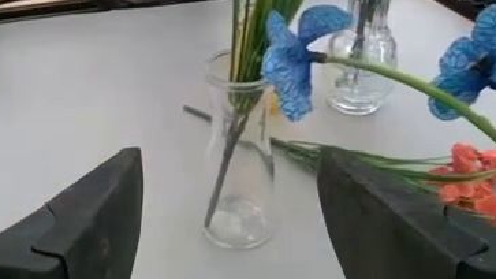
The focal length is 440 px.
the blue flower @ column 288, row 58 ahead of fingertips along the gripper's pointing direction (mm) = 31
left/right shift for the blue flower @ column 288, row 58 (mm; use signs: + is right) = 19
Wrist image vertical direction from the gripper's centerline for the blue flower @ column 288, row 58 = up
